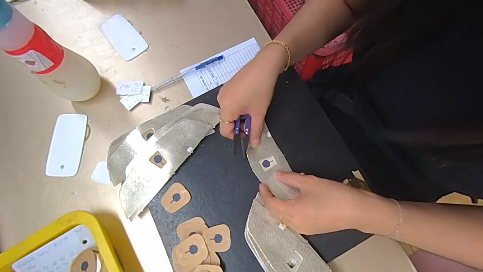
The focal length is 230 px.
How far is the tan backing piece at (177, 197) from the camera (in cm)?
33.6
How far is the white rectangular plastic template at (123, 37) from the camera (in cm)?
43.5
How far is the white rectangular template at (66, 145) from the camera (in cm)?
38.1
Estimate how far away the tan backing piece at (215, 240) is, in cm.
31.8
